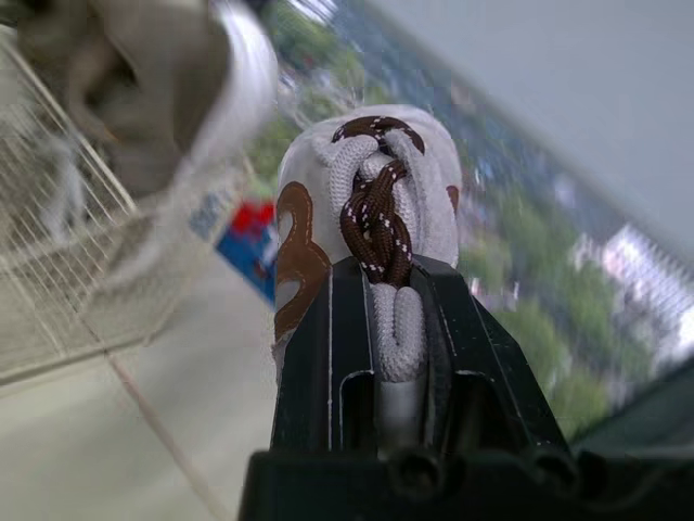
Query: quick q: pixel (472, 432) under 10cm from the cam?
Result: Yep.
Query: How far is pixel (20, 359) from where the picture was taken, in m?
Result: Roughly 0.332m.
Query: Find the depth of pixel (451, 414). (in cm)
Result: Roughly 6.4cm.
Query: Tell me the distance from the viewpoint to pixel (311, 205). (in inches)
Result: Roughly 4.2in.
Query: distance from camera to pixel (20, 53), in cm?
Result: Roughly 27.5cm.
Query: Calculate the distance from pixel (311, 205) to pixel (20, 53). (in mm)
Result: Roughly 292mm.
